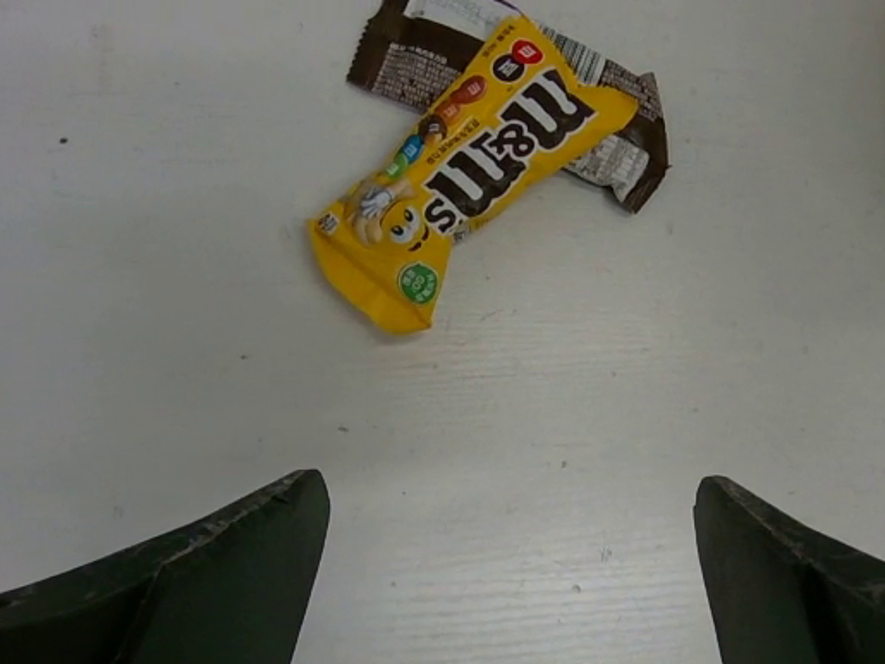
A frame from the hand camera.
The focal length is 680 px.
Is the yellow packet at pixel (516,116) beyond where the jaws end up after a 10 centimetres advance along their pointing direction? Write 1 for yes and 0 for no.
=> 1
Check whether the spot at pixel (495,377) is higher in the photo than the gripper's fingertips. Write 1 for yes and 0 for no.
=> 1
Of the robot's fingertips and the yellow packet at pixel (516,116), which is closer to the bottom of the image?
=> the robot's fingertips
